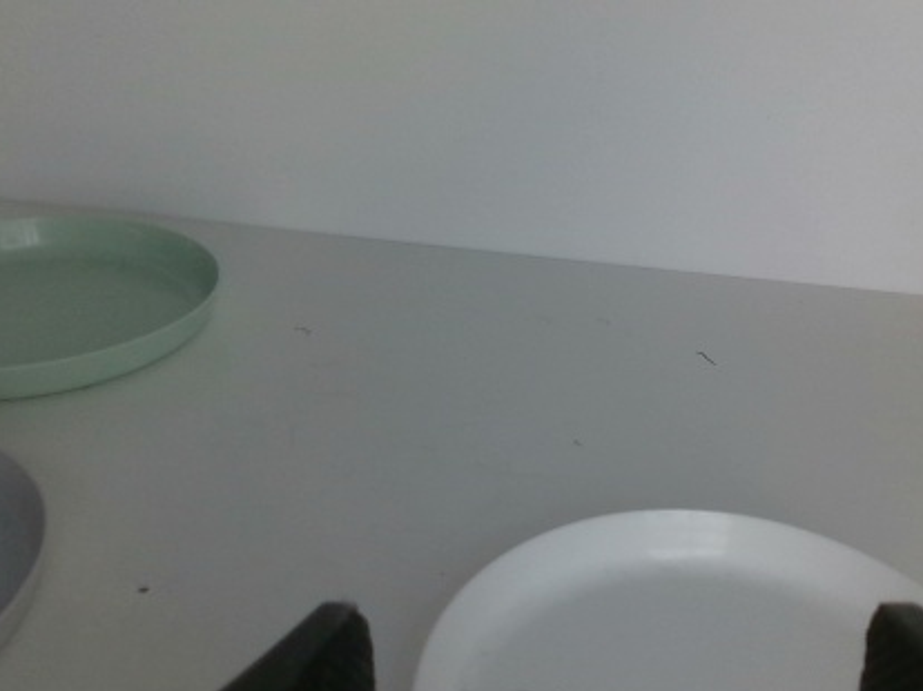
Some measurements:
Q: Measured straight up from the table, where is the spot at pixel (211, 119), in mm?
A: ~65 millimetres
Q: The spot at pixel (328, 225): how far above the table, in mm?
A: ~0 millimetres
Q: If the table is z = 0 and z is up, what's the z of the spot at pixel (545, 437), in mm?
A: ~0 millimetres
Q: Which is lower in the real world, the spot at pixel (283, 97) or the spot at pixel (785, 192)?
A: The spot at pixel (785, 192)
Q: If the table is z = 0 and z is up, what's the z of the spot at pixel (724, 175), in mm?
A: ~65 millimetres
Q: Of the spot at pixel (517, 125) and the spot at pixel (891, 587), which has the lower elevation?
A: The spot at pixel (891, 587)
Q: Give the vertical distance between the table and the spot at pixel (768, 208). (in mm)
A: ~46 millimetres
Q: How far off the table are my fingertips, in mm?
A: ~168 millimetres
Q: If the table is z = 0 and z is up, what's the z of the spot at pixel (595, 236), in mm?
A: ~16 millimetres
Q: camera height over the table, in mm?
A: ~254 millimetres
